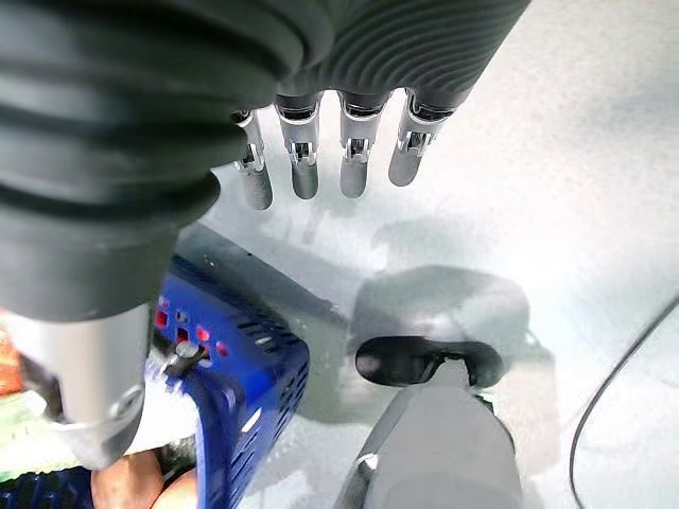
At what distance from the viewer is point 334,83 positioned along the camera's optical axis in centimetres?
8.7

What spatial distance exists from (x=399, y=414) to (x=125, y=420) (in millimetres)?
225

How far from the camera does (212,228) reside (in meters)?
0.59

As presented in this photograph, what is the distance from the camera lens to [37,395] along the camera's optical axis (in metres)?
0.07

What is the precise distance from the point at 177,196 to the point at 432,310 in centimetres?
50.8

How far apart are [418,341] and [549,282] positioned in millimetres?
202

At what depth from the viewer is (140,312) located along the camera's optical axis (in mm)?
73

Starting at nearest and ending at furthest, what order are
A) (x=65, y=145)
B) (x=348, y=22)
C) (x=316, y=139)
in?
(x=65, y=145) < (x=348, y=22) < (x=316, y=139)

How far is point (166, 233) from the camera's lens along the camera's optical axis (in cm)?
6.5

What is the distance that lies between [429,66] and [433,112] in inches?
1.57

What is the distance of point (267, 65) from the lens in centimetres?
6.1

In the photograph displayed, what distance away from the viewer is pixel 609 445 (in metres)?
0.48

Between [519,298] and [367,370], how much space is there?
0.815ft

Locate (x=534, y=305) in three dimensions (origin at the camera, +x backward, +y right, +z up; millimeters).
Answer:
(-489, 306, -52)

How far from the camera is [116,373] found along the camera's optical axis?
75 mm

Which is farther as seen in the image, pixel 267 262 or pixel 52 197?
pixel 267 262

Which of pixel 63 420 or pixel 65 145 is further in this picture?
pixel 63 420

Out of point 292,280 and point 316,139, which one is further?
point 292,280

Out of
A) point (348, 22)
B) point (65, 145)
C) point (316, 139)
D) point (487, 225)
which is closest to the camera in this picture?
point (65, 145)

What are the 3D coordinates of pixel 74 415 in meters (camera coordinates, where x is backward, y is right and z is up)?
(-0.073, -0.054, -0.032)

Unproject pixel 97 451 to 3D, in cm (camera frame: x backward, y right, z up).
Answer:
(-8.3, -5.6, -4.5)

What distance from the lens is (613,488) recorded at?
0.49m

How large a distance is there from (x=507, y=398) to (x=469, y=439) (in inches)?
13.92
